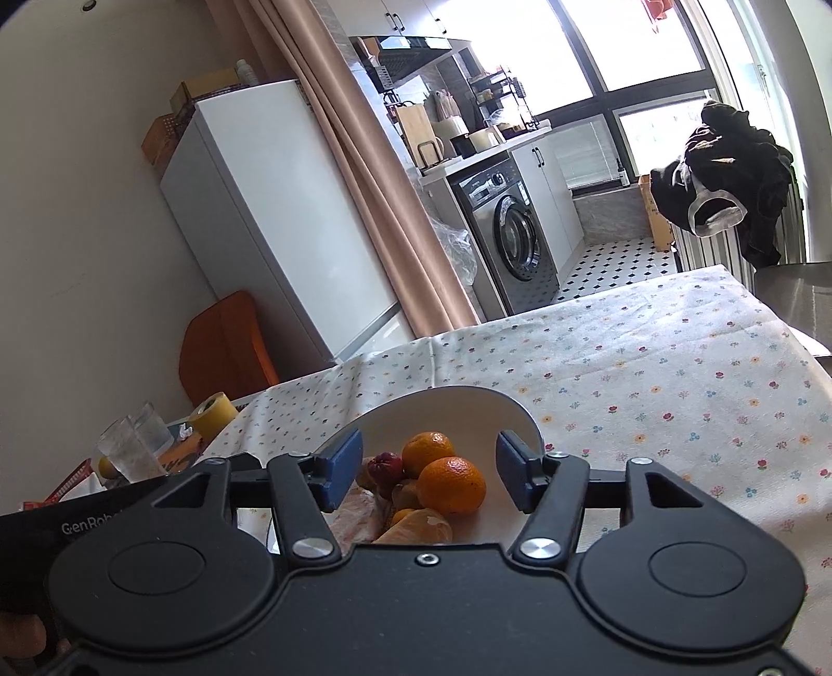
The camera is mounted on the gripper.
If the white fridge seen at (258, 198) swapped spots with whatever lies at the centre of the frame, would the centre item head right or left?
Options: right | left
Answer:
left
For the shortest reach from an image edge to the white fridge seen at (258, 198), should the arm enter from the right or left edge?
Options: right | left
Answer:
left
